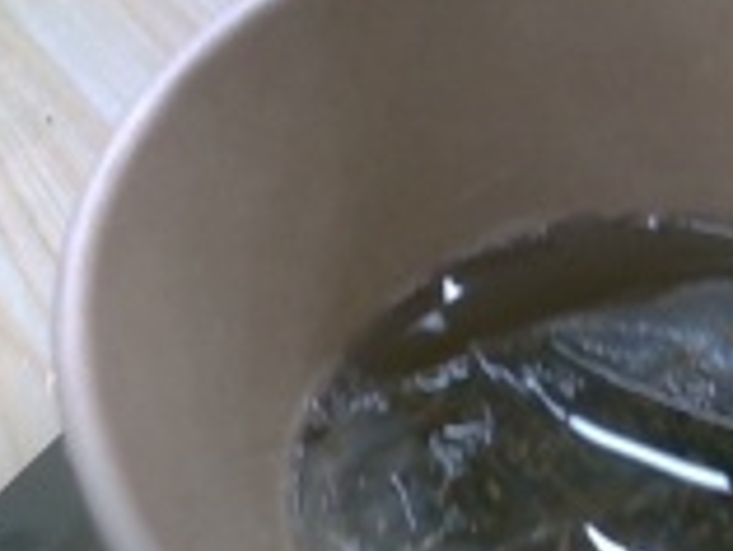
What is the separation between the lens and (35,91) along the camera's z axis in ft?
0.736

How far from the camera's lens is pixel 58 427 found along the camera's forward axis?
0.544 feet

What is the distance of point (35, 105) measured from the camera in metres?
0.221

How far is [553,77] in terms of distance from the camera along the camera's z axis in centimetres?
8.6

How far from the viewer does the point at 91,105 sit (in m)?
0.217

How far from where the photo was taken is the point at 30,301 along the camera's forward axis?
185 mm

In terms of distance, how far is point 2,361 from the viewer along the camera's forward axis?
6.98 inches

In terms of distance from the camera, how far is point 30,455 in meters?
0.164
